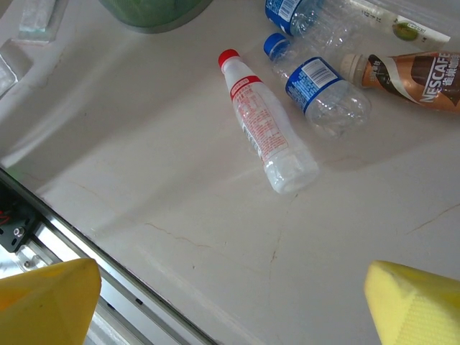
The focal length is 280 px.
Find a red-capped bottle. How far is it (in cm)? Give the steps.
Pixel: (266, 129)
Edge pixels: (243, 129), (283, 109)
Span in the image = √((283 − 243)² + (129 − 109)²) = 45 px
Real span ≈ 5.1 cm
Depth = focal length × real span ÷ span in the image = 280 × 5.1 ÷ 45 = 31.7 cm
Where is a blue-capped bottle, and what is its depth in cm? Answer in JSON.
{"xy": [320, 89], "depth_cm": 29.9}
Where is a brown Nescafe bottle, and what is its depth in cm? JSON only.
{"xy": [410, 80], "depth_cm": 29.0}
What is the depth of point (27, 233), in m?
0.42
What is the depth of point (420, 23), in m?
0.30
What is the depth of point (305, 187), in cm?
33.5
